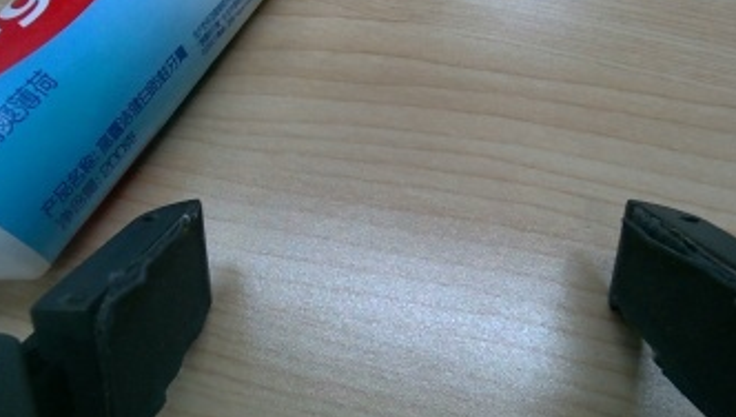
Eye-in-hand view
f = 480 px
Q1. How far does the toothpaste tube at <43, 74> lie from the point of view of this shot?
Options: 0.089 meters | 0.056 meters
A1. 0.089 meters

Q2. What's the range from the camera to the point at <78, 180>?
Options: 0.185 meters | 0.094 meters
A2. 0.094 meters

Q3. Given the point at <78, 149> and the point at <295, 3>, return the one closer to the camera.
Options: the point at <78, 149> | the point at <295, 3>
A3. the point at <78, 149>

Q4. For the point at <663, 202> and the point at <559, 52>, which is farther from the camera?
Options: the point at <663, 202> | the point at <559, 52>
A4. the point at <559, 52>

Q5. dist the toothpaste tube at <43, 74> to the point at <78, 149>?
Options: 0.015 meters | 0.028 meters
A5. 0.015 meters

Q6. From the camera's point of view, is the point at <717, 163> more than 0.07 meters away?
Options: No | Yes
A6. Yes

